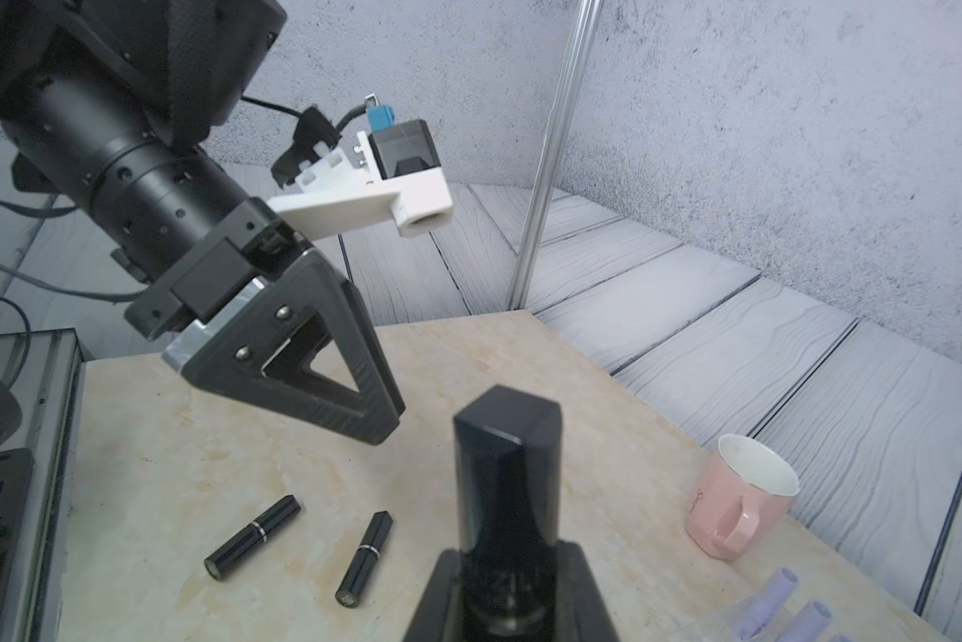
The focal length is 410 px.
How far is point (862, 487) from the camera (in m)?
0.50
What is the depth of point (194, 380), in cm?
16.0
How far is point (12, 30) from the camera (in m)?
0.16
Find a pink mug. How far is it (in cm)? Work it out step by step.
Position in the image: (746, 490)
Edges: (710, 555), (768, 447)
Size in pixels = √((768 - 710)² + (555 - 447)²) = 123 px
Real size ≈ 12.8 cm
Distance from the camera = focal length × real size / size in pixels = 410 × 12.8 / 123 = 42.7 cm
